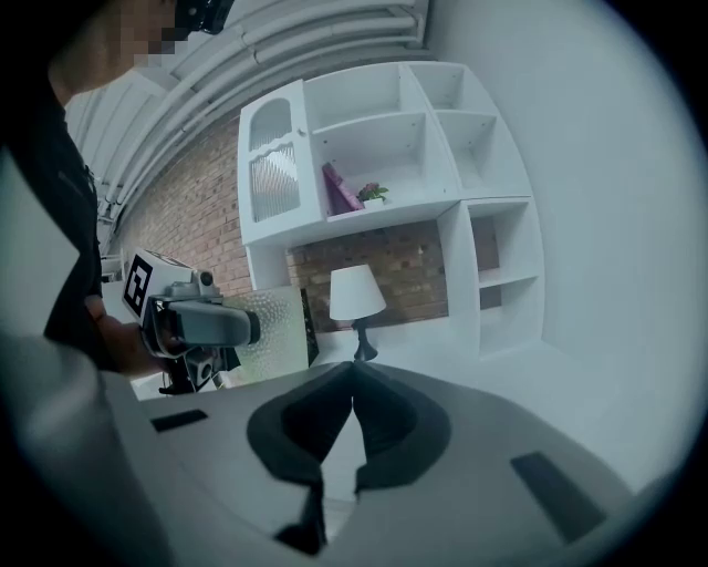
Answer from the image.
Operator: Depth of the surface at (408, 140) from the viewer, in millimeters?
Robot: 517 millimeters
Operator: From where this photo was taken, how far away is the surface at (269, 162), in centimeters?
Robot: 45.6 centimeters
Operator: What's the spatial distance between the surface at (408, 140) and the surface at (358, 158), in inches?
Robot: 8.6 inches
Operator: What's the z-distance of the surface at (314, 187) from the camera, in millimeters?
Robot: 435 millimeters
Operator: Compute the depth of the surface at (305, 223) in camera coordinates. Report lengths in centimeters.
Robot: 45.3 centimeters
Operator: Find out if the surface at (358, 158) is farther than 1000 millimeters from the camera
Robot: no
